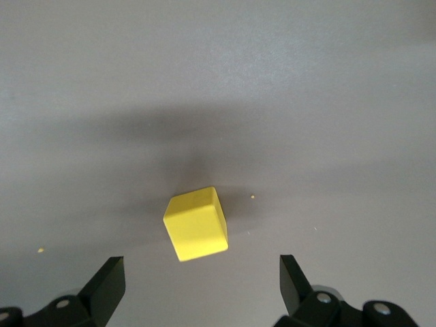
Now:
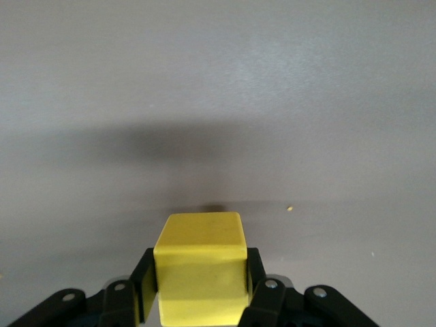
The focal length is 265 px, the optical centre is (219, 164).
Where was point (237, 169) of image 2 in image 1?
[213, 163]
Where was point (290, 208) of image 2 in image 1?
[253, 191]
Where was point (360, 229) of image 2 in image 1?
[305, 205]
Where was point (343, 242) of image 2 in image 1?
[293, 215]
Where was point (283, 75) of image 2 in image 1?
[244, 95]
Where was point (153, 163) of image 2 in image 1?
[152, 159]
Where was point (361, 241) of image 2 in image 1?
[306, 214]
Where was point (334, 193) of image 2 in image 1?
[285, 179]
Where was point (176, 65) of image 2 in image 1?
[167, 89]
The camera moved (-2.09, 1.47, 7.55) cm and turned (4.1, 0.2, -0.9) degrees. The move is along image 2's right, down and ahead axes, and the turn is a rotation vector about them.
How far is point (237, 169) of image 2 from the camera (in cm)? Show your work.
In image 1: (213, 163)
Lens distortion: small
Without the rotation = (213, 163) rotated by (-4.1, -0.2, 0.9) degrees = (212, 182)
Shift in x = 212 - 237 = -25 px
Pixels from centre = 212 - 219 = -7 px
Depth = (focal length * move right - pixels from centre * move ahead) / shift = (265 * (-2.09) - (-7) * 7.55) / (-25) = (-553.85 - (-52.85)) / (-25) = -501 / (-25) = 20.0 cm
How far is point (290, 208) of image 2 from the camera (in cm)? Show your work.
In image 1: (253, 191)
Lens distortion: small
Without the rotation = (253, 191) rotated by (-4.1, -0.2, 0.9) degrees = (252, 211)
Shift in x = 252 - 290 = -38 px
Pixels from centre = 252 - 219 = 33 px
Depth = (focal length * move right - pixels from centre * move ahead) / shift = (265 * (-2.09) - 33 * 7.55) / (-38) = (-553.85 - 249.15) / (-38) = -803 / (-38) = 21.1 cm
